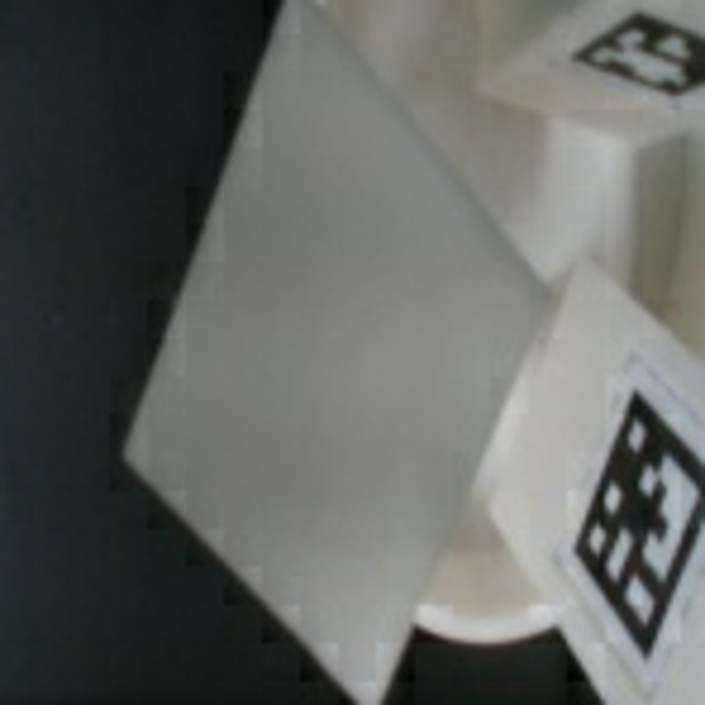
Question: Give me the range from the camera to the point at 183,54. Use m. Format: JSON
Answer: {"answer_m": 0.170}

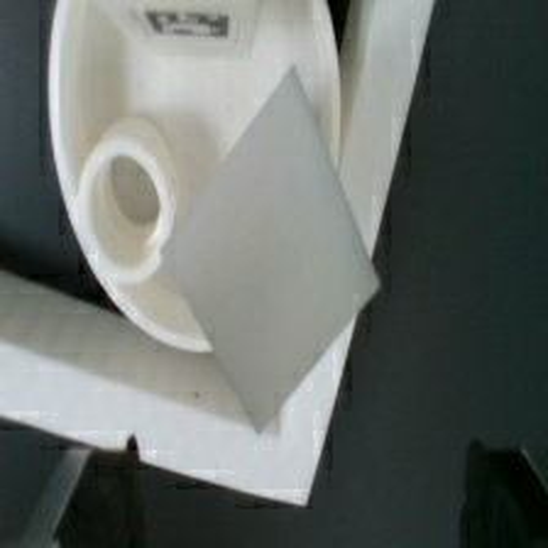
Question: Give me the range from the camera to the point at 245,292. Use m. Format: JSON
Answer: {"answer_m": 0.086}

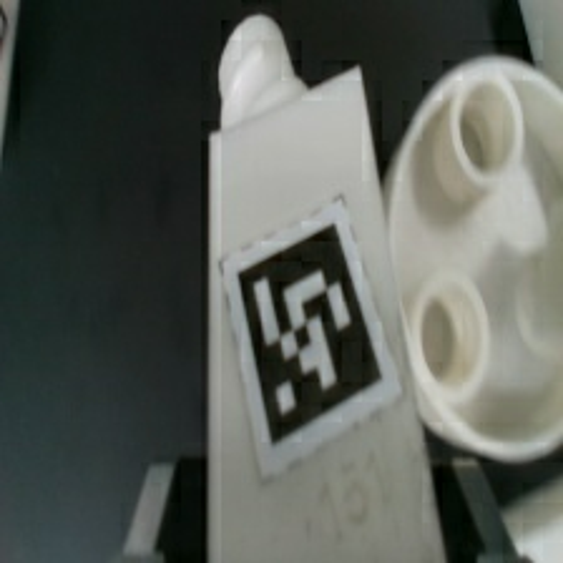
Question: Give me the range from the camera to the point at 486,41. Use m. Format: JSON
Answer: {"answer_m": 0.211}

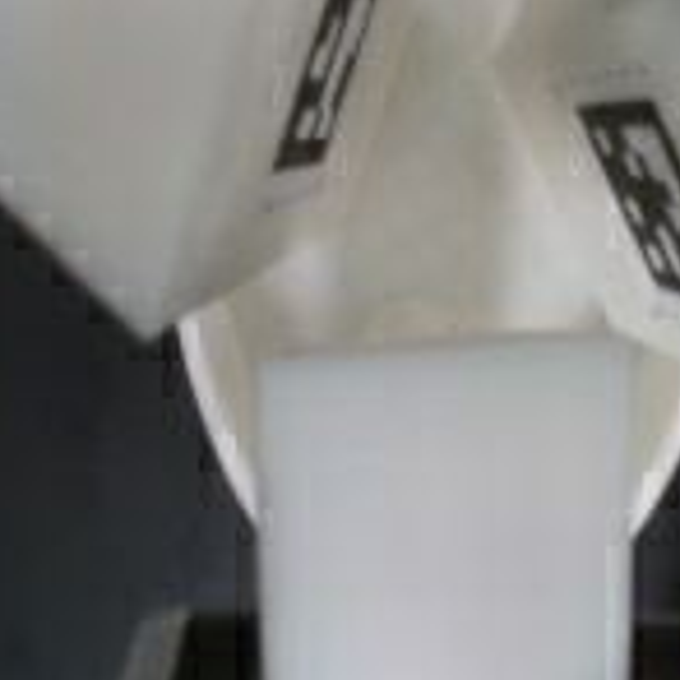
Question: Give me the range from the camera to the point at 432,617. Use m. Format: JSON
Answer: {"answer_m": 0.072}

